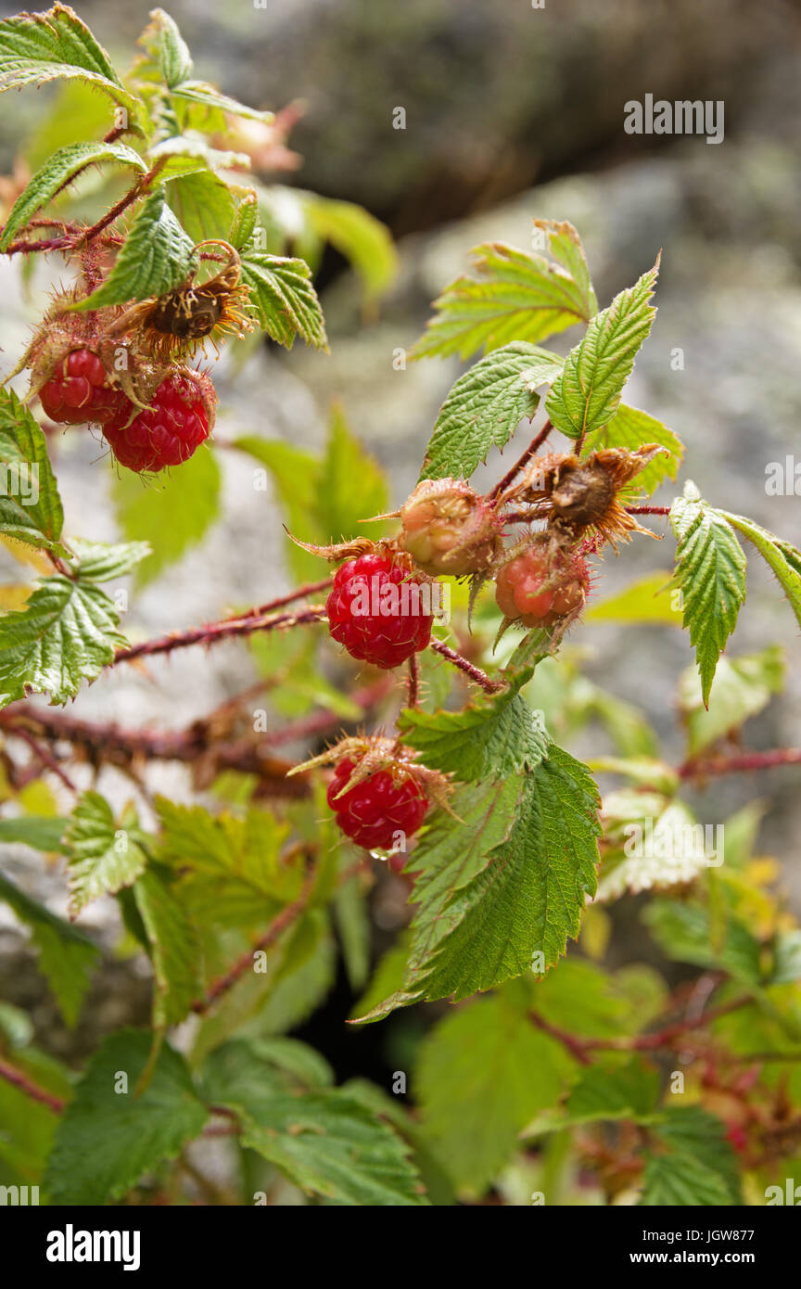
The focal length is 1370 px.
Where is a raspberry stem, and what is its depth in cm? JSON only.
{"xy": [219, 633], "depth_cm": 19.9}
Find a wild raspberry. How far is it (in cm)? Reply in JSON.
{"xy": [379, 610], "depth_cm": 15.9}
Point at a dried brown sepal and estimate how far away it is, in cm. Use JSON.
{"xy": [381, 759], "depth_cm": 17.0}
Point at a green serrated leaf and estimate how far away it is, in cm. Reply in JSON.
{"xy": [526, 886], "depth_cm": 16.8}
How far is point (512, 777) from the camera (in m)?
0.167
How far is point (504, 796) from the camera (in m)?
0.167
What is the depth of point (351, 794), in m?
0.170
